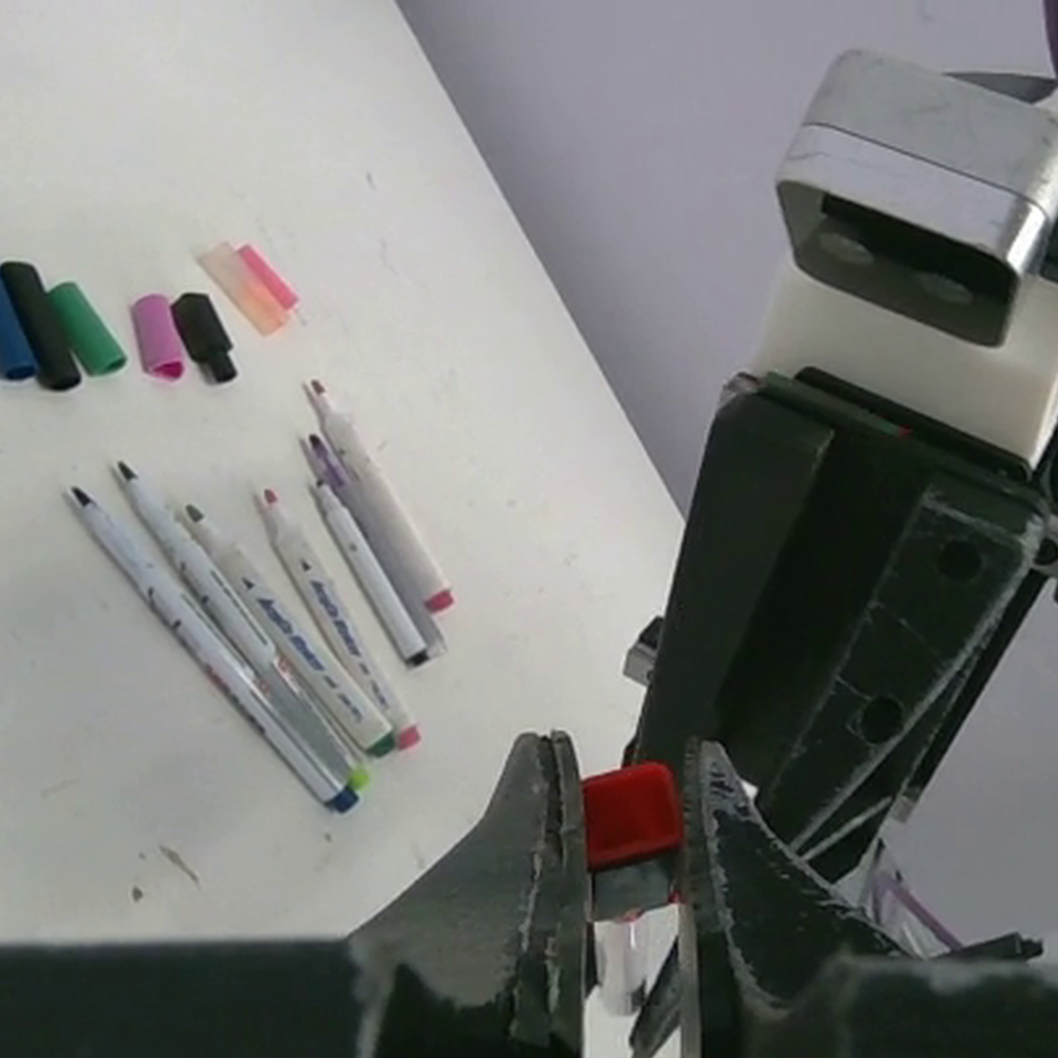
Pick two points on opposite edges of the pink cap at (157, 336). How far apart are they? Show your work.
Physical span ≈ 3.2 cm
Endpoints: (149, 297), (167, 379)
Span in the image = sqrt((167 - 149)^2 + (379 - 297)^2) = 84 px
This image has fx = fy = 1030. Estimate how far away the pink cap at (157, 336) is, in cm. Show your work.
Distance = focal length * physical span / span in the image = 1030 * 3.2 / 84 = 39.2 cm
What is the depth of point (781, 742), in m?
0.201
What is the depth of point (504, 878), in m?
0.092
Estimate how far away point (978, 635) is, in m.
0.184
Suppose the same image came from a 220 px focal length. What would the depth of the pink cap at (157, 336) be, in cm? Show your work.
Distance = focal length * physical span / span in the image = 220 * 3.2 / 84 = 8.4 cm
